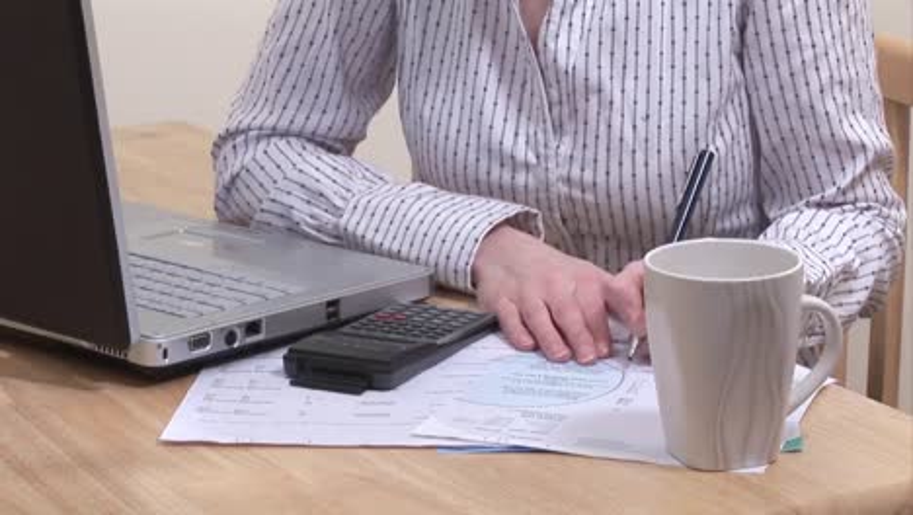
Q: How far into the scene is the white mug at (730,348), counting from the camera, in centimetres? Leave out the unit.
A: 116.1
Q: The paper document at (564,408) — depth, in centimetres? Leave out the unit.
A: 125.4
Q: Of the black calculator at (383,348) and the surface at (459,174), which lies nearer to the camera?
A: black calculator at (383,348)
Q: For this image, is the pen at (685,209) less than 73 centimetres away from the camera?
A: No.
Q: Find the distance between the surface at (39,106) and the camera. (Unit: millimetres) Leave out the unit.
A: 1251
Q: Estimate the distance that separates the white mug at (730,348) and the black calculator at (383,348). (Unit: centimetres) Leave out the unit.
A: 22.0
